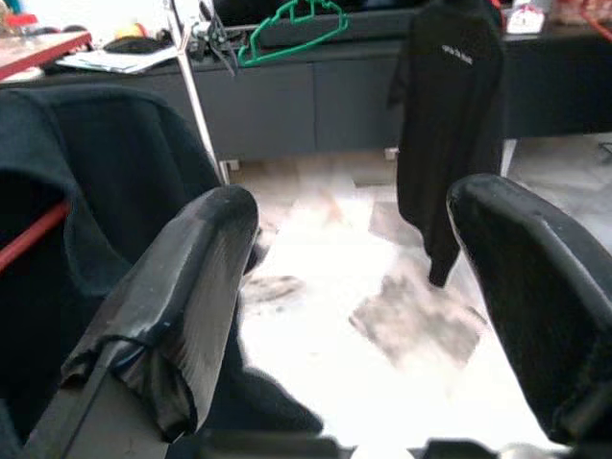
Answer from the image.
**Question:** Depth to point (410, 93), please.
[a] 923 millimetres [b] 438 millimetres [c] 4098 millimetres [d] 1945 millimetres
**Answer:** a

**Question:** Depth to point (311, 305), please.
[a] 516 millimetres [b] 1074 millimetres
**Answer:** b

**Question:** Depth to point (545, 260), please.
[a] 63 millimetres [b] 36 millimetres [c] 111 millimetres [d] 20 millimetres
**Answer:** a

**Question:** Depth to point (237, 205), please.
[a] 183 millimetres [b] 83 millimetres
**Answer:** b

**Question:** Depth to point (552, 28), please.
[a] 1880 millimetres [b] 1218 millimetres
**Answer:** b

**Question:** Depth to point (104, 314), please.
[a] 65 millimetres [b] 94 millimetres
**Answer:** a

